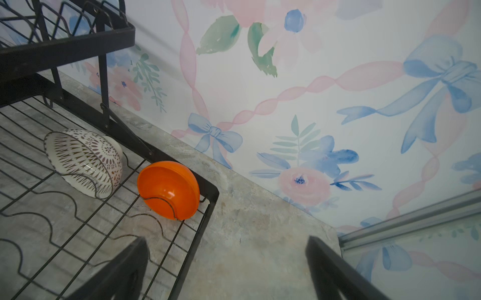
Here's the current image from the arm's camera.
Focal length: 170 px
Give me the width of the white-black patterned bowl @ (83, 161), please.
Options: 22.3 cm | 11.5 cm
11.5 cm
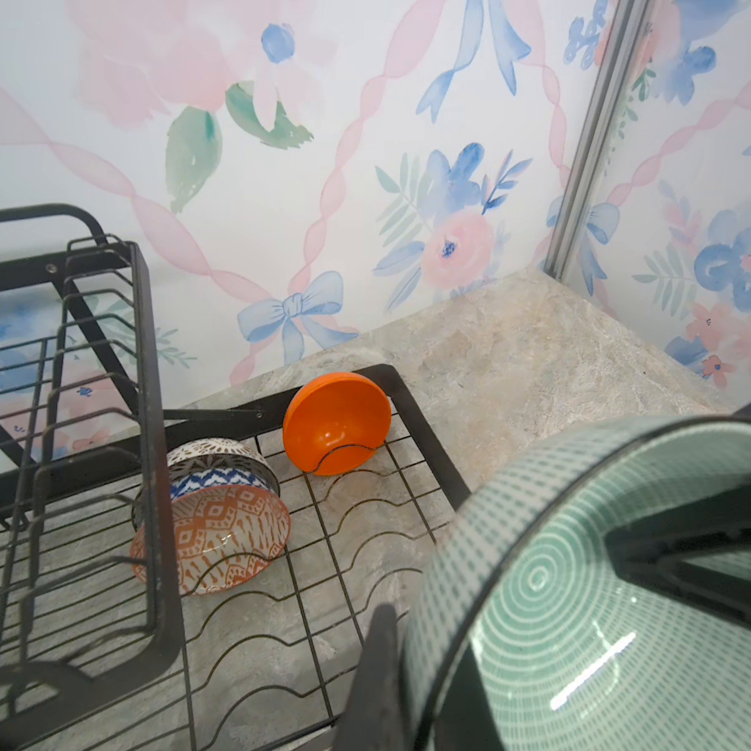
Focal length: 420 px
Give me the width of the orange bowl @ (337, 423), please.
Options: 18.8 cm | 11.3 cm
11.3 cm
